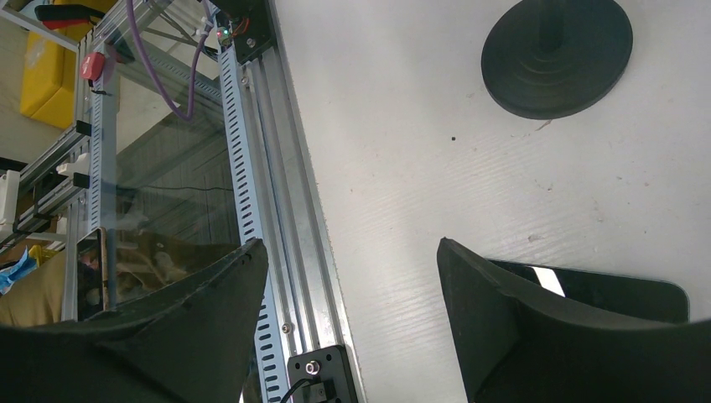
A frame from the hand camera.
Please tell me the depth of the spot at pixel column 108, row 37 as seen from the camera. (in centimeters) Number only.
82.3
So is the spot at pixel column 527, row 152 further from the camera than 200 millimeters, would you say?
Yes
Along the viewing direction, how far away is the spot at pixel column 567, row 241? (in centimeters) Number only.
28.1
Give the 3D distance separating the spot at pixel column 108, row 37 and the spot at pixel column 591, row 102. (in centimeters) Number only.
97.6
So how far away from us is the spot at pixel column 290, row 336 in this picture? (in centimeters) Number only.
39.4
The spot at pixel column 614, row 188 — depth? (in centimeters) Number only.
27.3
